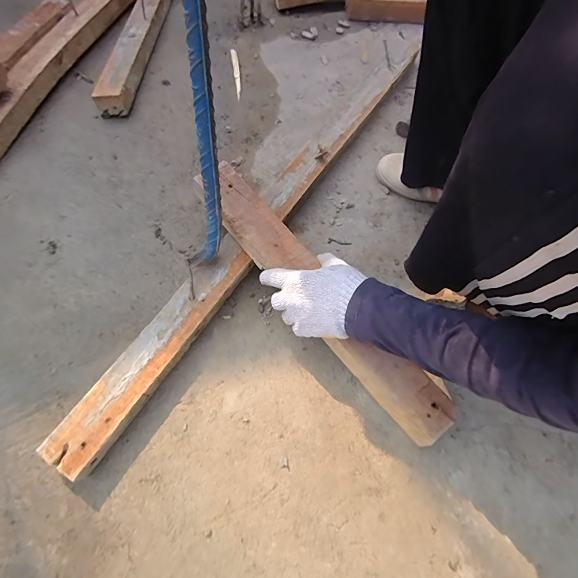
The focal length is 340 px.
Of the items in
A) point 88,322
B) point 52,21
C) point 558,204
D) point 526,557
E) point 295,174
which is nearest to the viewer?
point 558,204

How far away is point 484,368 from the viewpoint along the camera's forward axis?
0.305 metres

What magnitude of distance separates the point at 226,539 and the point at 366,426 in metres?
0.210

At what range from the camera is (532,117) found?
16.2 centimetres

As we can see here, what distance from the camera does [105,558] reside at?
14.69 inches

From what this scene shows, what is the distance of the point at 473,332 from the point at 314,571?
0.310 metres

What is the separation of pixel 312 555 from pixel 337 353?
0.226 metres

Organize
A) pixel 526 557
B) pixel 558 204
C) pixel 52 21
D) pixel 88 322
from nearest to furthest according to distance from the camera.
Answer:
pixel 558 204 → pixel 526 557 → pixel 88 322 → pixel 52 21

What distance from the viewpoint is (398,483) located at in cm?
41.5

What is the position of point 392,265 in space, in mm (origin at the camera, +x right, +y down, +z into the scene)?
(169, -38, 555)

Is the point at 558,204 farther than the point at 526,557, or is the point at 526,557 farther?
the point at 526,557

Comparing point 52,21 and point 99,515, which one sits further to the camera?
point 52,21

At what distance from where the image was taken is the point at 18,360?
46.4 cm

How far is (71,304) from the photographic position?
1.644 feet

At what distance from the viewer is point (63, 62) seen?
699 millimetres

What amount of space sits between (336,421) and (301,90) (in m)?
0.659

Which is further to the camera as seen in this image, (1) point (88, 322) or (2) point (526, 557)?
(1) point (88, 322)

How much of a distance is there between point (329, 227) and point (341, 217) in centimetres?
3.2

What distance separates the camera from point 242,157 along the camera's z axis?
2.091 feet

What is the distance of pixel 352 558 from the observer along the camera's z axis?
1.245ft

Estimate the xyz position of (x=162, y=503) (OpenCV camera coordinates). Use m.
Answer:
(-0.148, 0.251, 0.397)

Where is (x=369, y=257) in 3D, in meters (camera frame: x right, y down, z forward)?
(0.131, -0.051, 0.555)

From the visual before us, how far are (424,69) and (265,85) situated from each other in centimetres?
39.9
